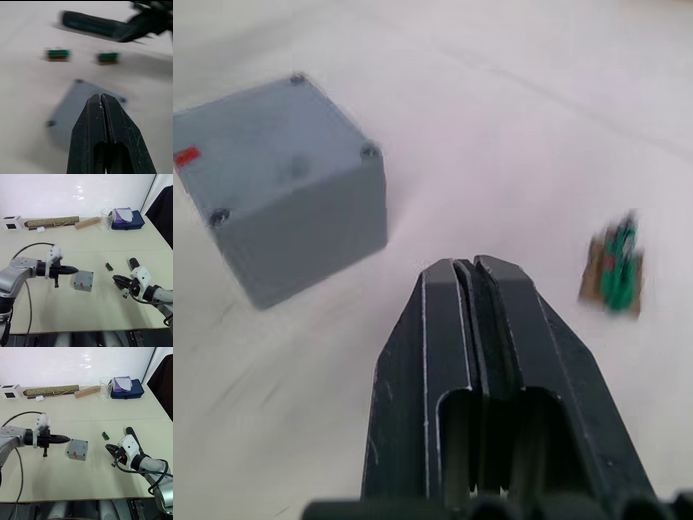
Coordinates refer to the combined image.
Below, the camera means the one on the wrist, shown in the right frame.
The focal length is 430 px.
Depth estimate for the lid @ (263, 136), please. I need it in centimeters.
17.1 centimeters.
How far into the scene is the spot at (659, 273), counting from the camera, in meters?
0.201 meters.
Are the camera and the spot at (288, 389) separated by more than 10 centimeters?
Yes.
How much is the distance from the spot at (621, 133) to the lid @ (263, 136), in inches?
8.6 inches.
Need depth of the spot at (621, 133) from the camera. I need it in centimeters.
27.5 centimeters.
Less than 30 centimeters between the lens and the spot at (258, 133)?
Yes.
